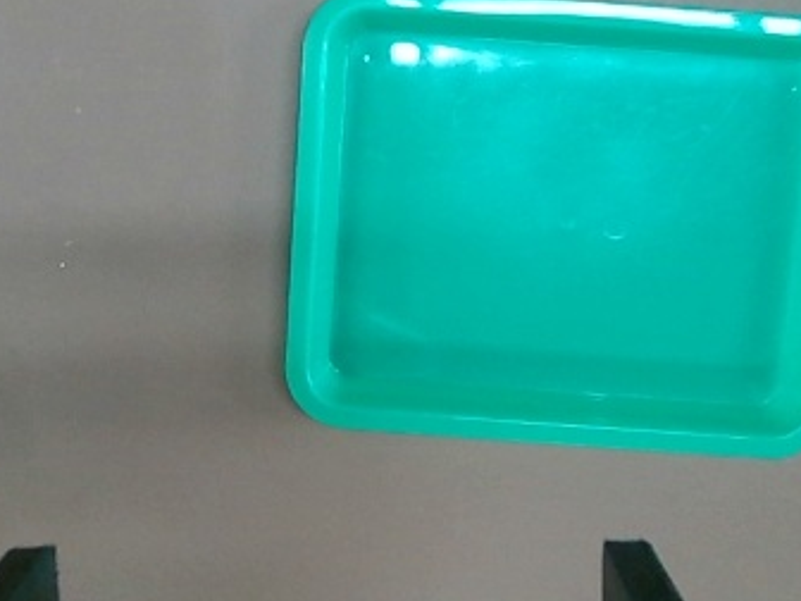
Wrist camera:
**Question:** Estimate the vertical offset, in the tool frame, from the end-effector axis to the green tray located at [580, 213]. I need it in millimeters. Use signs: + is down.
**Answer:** -19

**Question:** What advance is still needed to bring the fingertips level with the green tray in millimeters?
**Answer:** 408

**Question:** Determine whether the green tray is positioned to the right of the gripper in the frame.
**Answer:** Yes

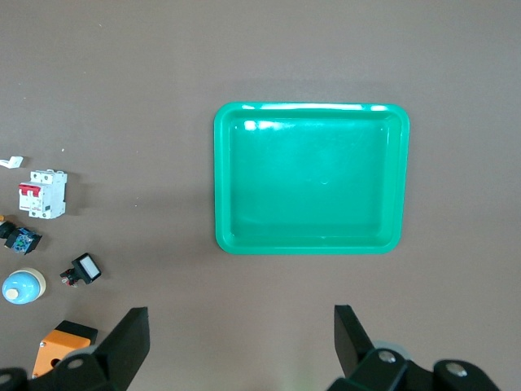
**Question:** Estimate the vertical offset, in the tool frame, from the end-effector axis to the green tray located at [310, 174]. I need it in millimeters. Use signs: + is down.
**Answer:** -52

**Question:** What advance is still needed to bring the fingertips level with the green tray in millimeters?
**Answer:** 414

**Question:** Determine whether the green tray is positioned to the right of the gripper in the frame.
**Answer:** Yes

